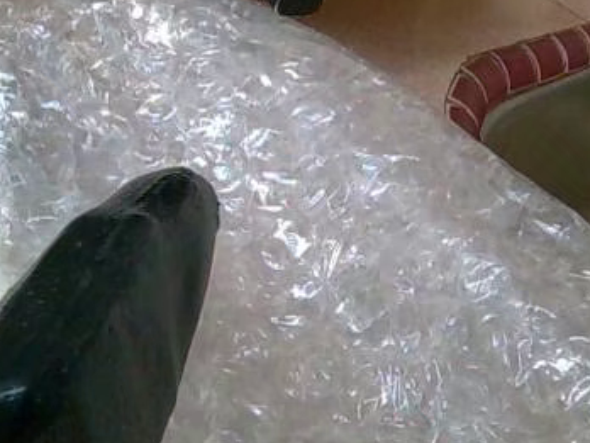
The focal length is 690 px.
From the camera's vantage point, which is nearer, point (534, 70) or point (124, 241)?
point (124, 241)

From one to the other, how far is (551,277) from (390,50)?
148mm

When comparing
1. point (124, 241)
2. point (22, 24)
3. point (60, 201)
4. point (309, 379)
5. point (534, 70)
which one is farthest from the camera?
point (534, 70)

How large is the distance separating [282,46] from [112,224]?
8.1 centimetres

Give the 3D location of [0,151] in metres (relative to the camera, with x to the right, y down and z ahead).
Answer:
(-0.055, -0.013, 0.131)

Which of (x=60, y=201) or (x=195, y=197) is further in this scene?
(x=60, y=201)

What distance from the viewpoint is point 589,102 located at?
11.40 inches

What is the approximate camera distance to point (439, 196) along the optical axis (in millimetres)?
117

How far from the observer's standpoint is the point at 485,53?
0.24 meters

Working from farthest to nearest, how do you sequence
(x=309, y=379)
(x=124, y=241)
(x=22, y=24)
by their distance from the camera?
(x=22, y=24) > (x=309, y=379) > (x=124, y=241)

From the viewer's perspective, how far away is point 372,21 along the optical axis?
0.25 meters

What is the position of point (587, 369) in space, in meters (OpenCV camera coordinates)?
(0.044, 0.022, 0.100)

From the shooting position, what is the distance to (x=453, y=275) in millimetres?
109

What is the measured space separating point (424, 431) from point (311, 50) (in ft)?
0.28

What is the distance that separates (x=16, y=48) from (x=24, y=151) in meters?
0.04

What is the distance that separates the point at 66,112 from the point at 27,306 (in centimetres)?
8.0

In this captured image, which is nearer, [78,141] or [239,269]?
[239,269]

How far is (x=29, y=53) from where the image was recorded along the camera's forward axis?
151 millimetres

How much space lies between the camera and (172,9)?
15.5 cm

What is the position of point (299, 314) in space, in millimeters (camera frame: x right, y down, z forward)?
(1, 14, 106)

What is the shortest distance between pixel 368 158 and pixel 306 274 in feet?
0.08

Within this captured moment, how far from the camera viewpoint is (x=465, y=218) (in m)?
0.12

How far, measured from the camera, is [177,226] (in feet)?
0.28
